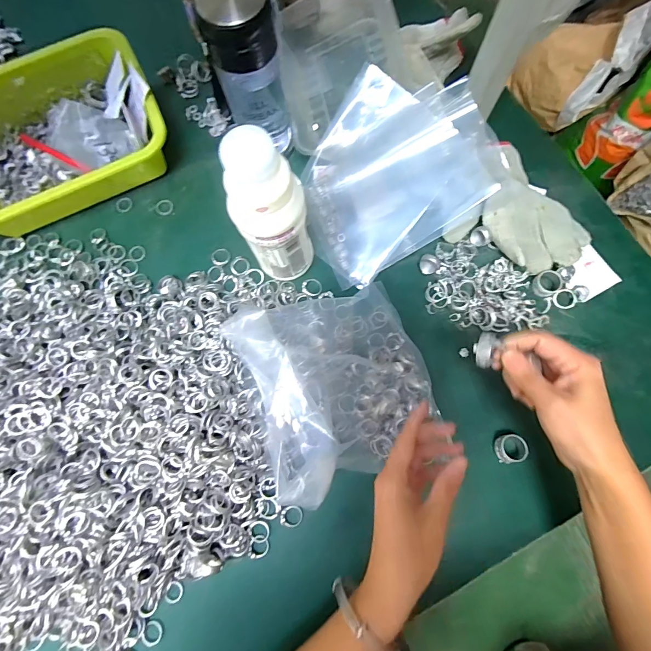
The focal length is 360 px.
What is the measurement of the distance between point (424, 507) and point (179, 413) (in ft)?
0.774

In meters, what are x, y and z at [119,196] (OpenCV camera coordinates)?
(-0.267, -0.168, 0.462)

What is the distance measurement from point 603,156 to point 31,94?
139.2 centimetres

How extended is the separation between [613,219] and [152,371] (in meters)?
0.552

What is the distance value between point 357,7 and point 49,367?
575 mm

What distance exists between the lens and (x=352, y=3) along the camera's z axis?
456mm

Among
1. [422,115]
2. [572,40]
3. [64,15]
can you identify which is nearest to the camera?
[422,115]

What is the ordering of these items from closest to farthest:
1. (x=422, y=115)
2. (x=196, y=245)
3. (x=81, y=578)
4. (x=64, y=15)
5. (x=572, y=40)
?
(x=81, y=578) → (x=422, y=115) → (x=196, y=245) → (x=64, y=15) → (x=572, y=40)

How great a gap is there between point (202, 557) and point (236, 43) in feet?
1.590

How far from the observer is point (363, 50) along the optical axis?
0.467 meters

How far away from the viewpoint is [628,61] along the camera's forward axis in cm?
95.5

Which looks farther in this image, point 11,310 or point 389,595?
point 11,310

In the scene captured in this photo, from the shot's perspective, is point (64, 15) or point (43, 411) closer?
point (43, 411)

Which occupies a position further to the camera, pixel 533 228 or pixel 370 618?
pixel 533 228

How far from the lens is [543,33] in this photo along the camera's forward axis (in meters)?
0.336

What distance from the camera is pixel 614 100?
104.4 cm

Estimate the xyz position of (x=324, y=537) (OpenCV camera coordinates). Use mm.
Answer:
(-1, 224, 376)

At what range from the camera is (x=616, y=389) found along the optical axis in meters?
0.392

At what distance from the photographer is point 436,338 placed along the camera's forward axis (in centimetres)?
41.9

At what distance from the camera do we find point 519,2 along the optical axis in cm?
31.3

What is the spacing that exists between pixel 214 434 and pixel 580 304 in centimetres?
43.1

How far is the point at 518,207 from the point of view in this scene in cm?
40.2

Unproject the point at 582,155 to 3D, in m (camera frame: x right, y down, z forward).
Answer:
(0.815, -0.540, 1.129)
